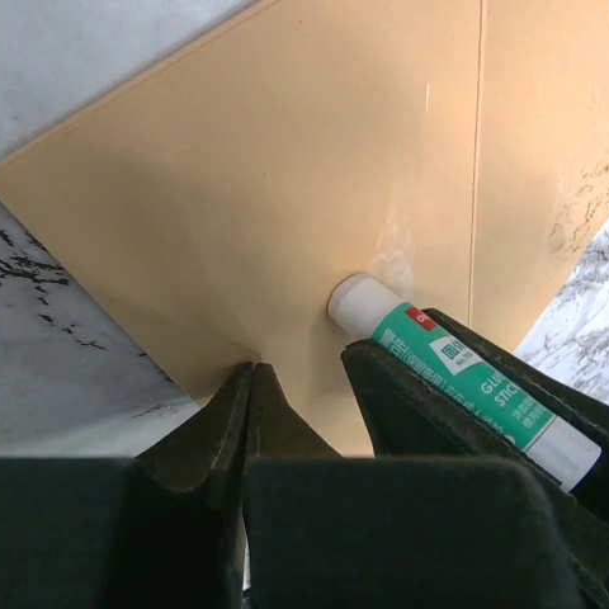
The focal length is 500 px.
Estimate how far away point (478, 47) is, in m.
0.124
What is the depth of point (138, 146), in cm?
9.2
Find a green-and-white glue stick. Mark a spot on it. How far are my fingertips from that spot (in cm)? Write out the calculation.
Where the fingertips would meet: pixel (253, 373), depth: about 14.9 cm
Green-and-white glue stick: pixel (363, 305), depth: about 14.6 cm
Ahead = object depth - fingertip depth = 14.6 - 14.9 = -0.3 cm
Right of the fingertips: about 3.2 cm
Down from the fingertips: about -2.0 cm
Distance = sqrt(ahead^2 + right^2 + down^2) = sqrt((-0.3)^2 + 3.2^2 + (-2.0)^2) = 3.8 cm
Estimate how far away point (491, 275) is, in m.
0.203
